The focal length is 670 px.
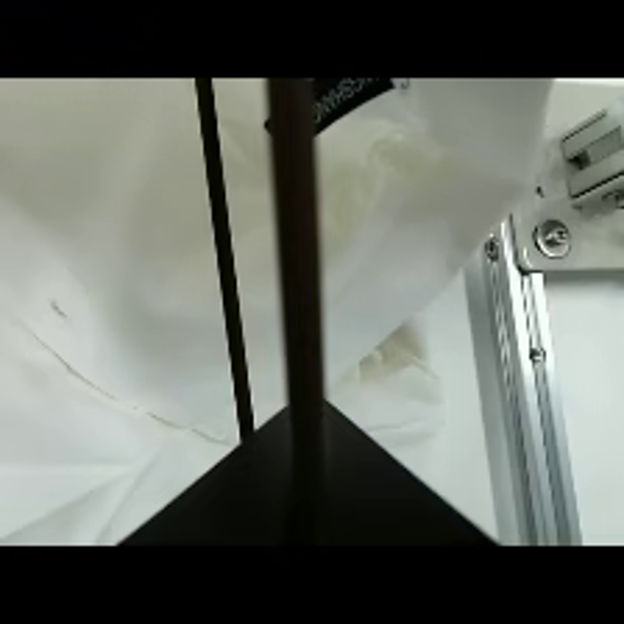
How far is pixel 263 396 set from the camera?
0.266 meters

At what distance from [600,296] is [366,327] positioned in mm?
138

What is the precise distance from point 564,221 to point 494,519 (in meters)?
0.150

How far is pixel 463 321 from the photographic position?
0.324m

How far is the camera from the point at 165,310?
10.30 inches

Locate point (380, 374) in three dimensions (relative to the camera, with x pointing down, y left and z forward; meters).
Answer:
(0.022, -0.037, 0.278)

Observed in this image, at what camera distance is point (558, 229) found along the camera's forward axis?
331 mm

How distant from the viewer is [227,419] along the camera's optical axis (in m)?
0.261

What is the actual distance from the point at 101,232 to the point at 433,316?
6.13 inches

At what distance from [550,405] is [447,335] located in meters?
0.058

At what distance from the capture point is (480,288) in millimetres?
332

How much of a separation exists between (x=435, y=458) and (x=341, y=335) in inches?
3.04

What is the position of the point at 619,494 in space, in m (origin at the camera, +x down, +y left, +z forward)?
(0.084, -0.160, 0.327)

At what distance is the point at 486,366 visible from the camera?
1.059 feet

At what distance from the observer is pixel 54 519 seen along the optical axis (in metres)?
0.230

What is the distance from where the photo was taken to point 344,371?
27.8cm

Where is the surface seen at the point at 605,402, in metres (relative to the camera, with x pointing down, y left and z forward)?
(0.040, -0.157, 0.333)
